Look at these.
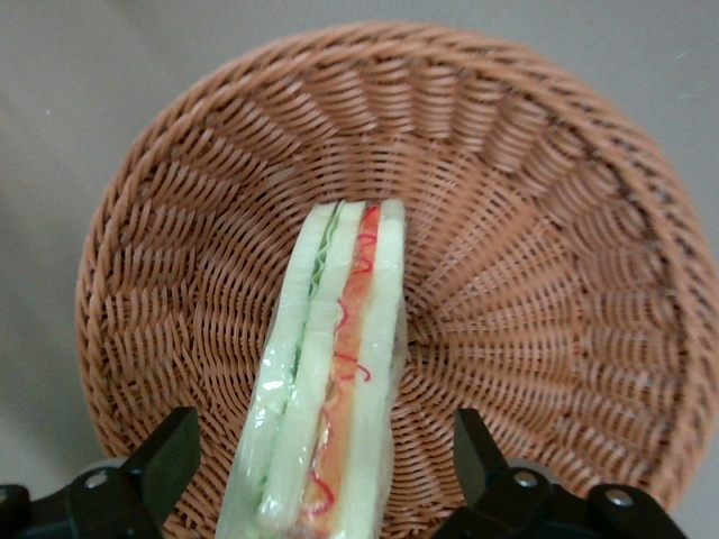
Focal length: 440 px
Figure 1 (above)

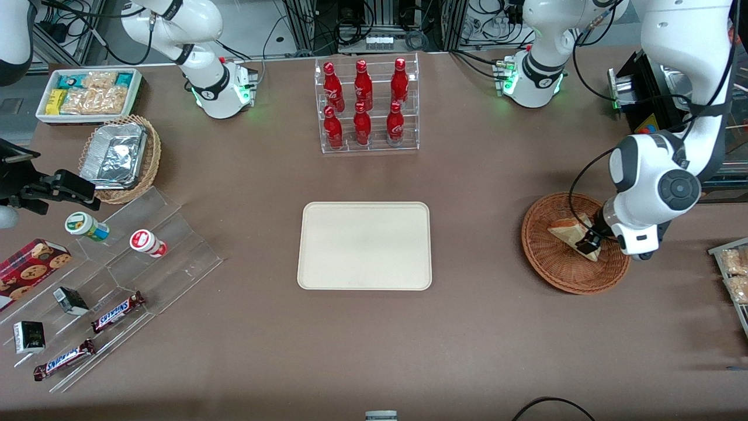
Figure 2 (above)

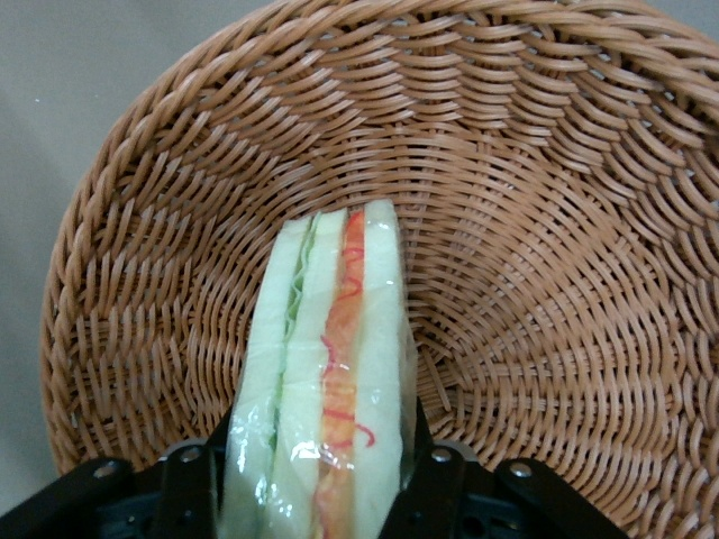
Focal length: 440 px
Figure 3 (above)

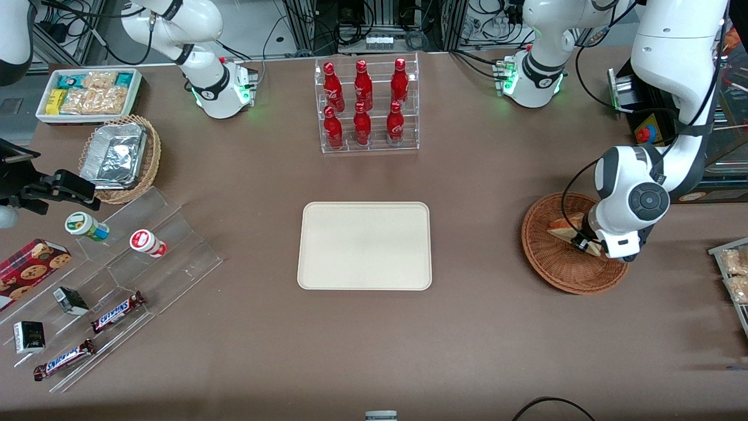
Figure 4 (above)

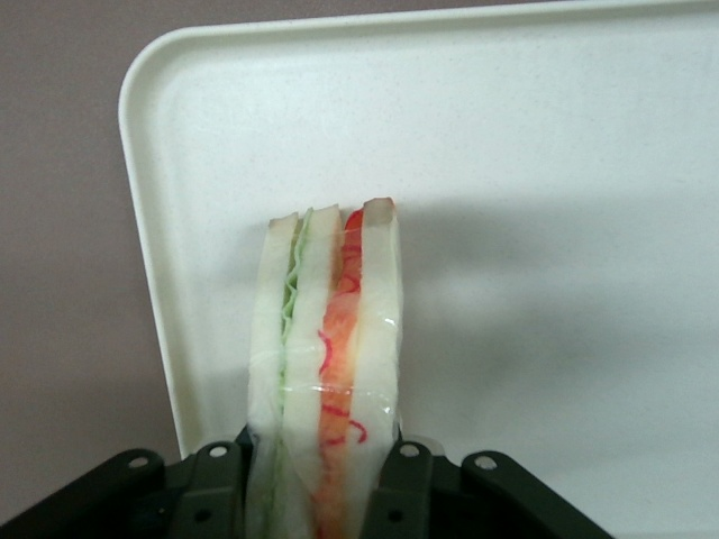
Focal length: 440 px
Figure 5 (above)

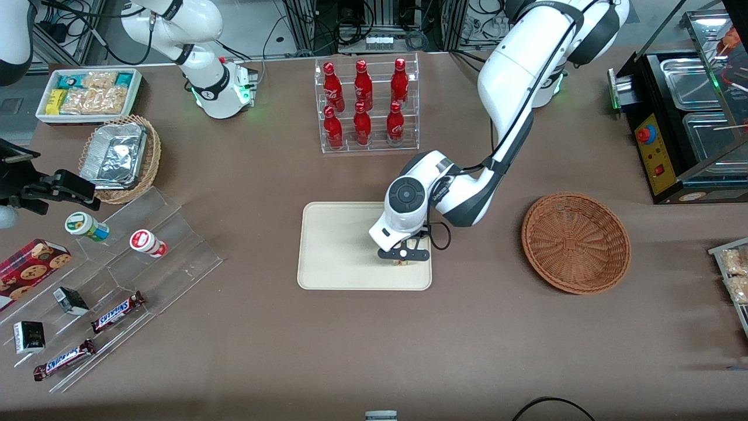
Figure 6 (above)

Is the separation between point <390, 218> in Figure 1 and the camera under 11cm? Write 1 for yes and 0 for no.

0

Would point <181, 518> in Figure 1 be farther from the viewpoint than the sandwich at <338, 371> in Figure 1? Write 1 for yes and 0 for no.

1

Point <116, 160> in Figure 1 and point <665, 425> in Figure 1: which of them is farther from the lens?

point <116, 160> in Figure 1

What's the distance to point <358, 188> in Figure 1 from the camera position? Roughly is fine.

22cm

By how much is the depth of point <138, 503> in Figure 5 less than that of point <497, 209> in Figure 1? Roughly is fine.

12cm

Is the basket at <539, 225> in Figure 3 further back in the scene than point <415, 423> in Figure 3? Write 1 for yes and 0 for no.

1

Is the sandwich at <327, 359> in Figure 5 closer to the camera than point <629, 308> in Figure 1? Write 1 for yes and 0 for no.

1

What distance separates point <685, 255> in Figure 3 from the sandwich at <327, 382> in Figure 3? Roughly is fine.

14cm

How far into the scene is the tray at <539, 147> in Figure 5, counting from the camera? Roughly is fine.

18cm

